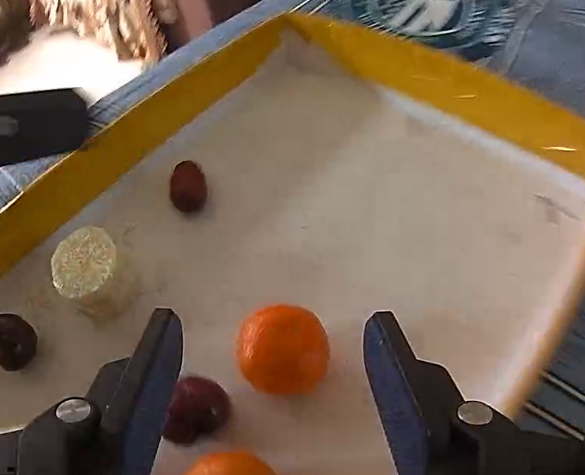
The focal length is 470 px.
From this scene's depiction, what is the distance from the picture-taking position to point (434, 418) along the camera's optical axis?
0.256ft

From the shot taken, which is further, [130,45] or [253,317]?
[130,45]

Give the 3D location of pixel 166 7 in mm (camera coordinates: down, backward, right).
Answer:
(-762, -1386, -415)

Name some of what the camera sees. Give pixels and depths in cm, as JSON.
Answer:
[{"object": "orange", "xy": [283, 349], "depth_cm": 16.6}]

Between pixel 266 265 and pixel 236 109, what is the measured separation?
0.366 feet

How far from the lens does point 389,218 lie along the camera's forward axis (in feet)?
0.733

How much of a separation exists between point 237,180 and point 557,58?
23.5 centimetres

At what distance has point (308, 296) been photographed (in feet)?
0.673

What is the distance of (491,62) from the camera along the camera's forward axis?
0.284 meters

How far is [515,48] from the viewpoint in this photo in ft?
0.932

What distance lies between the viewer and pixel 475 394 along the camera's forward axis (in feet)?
0.551

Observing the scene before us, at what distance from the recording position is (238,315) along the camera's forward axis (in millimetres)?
203

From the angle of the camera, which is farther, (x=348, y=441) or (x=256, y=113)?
(x=256, y=113)

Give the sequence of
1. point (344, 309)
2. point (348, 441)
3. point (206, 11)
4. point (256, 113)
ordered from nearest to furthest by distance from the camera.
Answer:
point (348, 441) → point (344, 309) → point (256, 113) → point (206, 11)

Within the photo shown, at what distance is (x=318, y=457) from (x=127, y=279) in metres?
0.114

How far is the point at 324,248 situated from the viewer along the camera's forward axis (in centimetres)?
21.9

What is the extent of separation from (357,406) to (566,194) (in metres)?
0.149

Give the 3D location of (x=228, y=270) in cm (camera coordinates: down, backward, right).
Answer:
(1.6, -21.8, -3.0)
